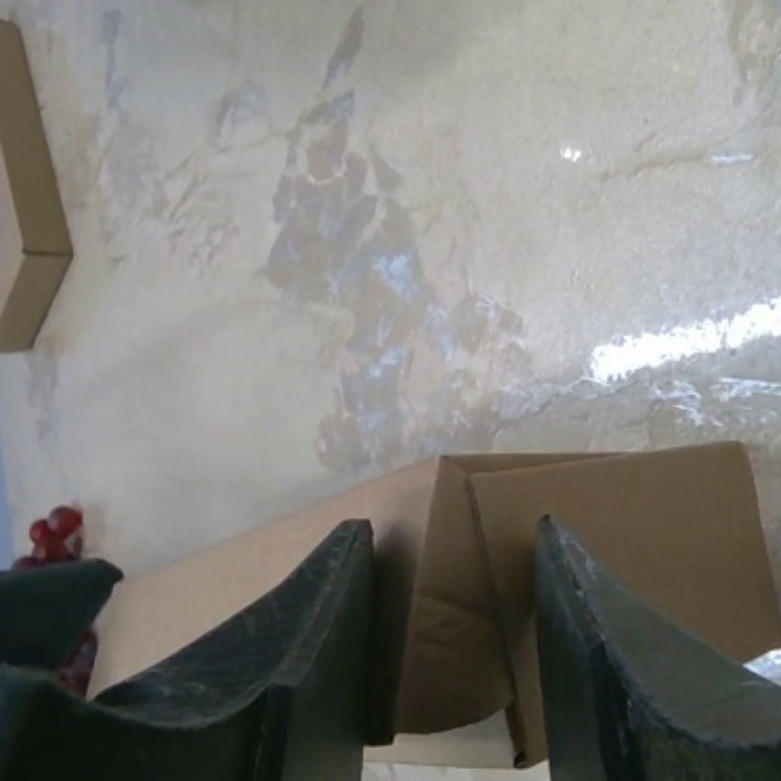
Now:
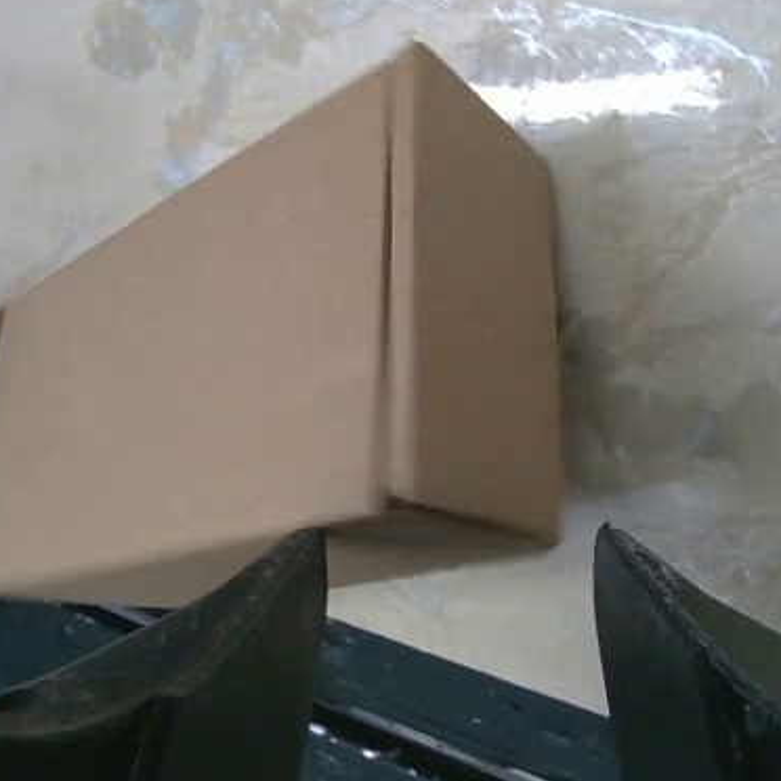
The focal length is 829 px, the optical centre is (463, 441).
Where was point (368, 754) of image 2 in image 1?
out of view
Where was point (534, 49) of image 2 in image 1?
[698, 419]
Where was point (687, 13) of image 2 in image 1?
out of view
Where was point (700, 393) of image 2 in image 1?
out of view
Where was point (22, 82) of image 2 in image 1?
[265, 483]
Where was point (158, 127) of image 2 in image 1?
hidden
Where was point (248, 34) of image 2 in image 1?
[445, 430]
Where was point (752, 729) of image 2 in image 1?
on the gripper
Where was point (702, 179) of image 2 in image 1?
out of view
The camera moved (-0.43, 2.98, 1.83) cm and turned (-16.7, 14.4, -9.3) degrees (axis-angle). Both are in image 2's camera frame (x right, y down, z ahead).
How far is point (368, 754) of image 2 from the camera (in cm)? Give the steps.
In image 1: out of view, so can't triangulate
Depth ~ 26.9 cm
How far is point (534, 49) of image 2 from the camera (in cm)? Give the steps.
In image 1: (698, 419)
Lens distortion: small
With the camera's turn undone = (698, 419) rotated by (16.7, -14.4, 9.3) degrees = (509, 196)
Disparity in y = 196 - 49 = 147 px
Pixels from centre = 196 - 441 = -245 px
Depth = (focal length * move down - pixels from centre * move ahead) / disparity = (829 * 2.98 - (-245) * 1.83) / 147 = (2470.42 - (-448.35)) / 147 = 2918.77 / 147 = 19.9 cm
